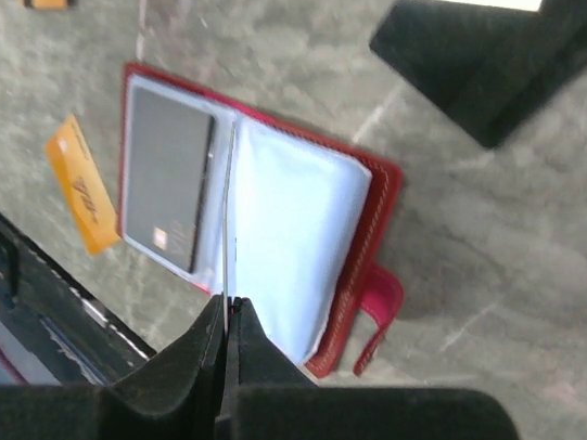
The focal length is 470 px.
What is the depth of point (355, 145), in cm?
17.8
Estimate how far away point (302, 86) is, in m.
0.185
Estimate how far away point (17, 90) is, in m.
0.338
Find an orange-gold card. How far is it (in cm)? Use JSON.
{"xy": [69, 156], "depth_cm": 31.4}
